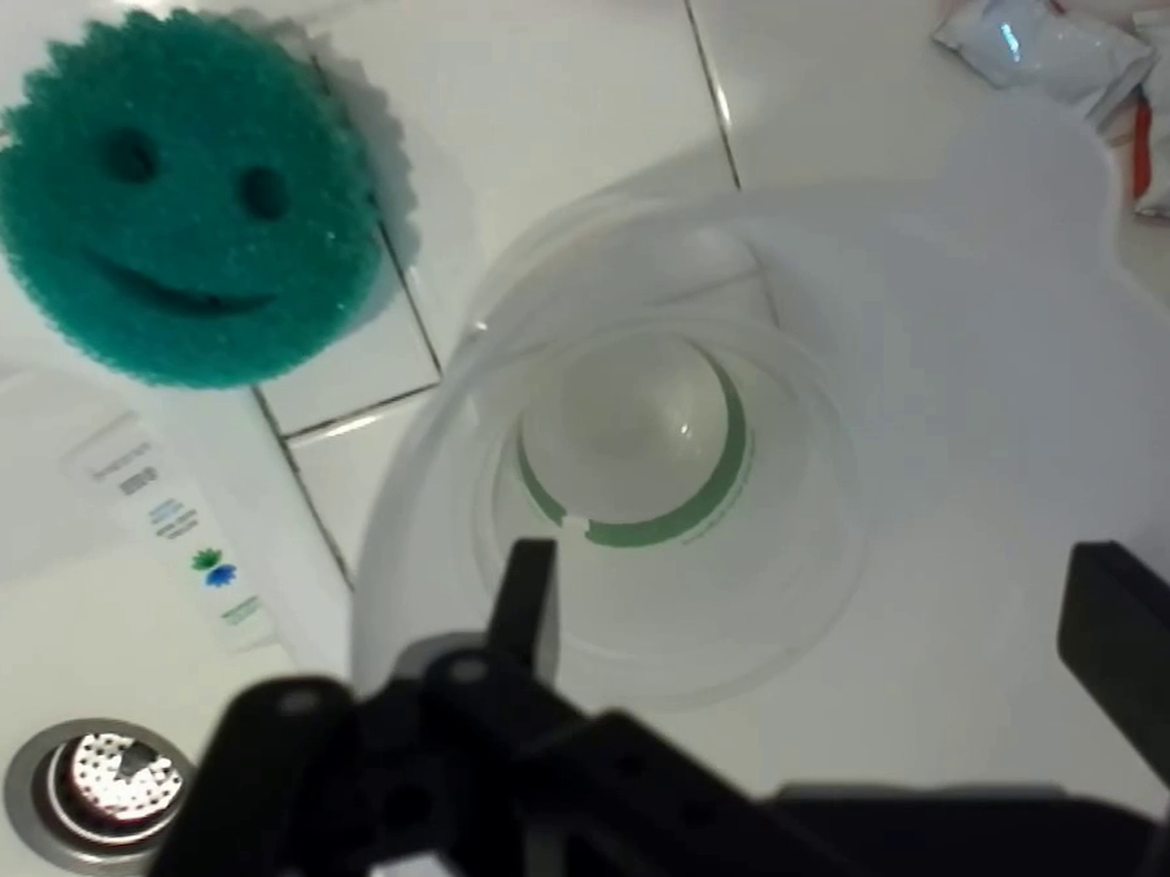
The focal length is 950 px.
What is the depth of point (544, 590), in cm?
13.8
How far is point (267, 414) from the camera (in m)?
0.309
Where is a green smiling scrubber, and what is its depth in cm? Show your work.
Position in the image: (182, 205)
Edge pixels: (36, 303), (327, 99)
Span in the image = √((327 − 36)² + (303 − 99)²) = 355 px
True span ≈ 9.3 cm
Distance = focal length × true span ÷ span in the image = 950 × 9.3 ÷ 355 = 24.9 cm
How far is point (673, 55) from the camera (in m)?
0.290
